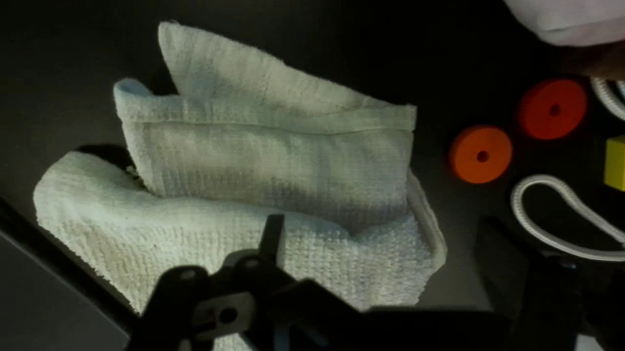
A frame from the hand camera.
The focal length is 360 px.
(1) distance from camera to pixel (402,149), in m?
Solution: 0.212 m or so.
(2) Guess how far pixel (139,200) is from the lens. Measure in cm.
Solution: 19.6 cm, roughly.
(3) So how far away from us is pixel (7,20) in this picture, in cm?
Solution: The camera is 19.6 cm from pixel (7,20).
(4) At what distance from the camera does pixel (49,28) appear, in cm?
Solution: Pixel (49,28) sits about 19.8 cm away.
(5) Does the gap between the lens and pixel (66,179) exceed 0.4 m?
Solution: No
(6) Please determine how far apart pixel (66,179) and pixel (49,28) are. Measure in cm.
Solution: They're about 8.4 cm apart.
